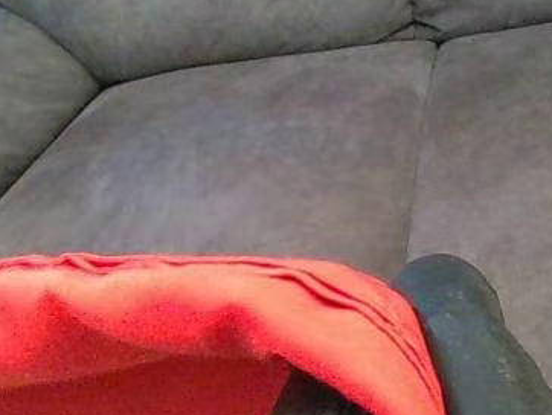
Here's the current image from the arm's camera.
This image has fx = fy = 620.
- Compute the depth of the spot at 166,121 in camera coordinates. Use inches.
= 27.5
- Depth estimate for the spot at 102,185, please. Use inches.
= 24.7
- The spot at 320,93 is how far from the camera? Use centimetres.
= 65.9
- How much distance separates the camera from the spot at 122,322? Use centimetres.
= 6.7
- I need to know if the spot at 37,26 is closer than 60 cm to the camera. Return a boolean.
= False
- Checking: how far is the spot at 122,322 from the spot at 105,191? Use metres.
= 0.571
